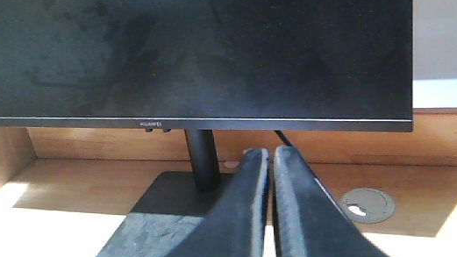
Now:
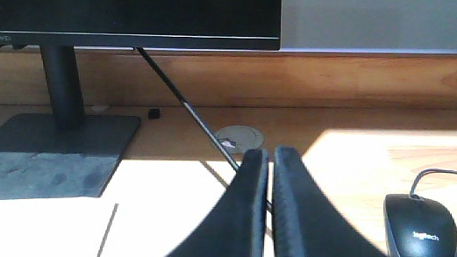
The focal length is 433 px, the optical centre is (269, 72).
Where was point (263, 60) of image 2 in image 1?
hidden
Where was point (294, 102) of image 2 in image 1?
[424, 159]
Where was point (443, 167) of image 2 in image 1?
out of view
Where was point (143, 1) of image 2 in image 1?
[274, 89]
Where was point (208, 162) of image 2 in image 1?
hidden
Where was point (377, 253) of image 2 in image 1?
on the gripper
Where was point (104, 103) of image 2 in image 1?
[236, 159]
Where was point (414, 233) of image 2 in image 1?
out of view
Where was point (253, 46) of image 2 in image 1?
[383, 125]
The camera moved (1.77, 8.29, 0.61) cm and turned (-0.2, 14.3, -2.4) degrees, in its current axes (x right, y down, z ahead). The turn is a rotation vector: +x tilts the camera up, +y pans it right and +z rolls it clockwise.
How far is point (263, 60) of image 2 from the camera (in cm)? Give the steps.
In image 1: hidden, so can't triangulate
Estimated depth ≈ 62.0 cm
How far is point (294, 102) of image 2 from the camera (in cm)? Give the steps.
In image 1: (424, 159)
Lens distortion: small
Corrected for the turn = (424, 159) rotated by (0.2, -14.3, 2.4) degrees = (306, 157)
Shift in y = 157 - 102 = 55 px
Pixels from centre = 157 - 72 = 85 px
Depth = (focal length × move down - pixels from centre × move ahead) / shift = (433 × 8.29 - 85 × 0.61) / 55 = (3589.57 - 51.85) / 55 = 3537.72 / 55 = 64.3 cm
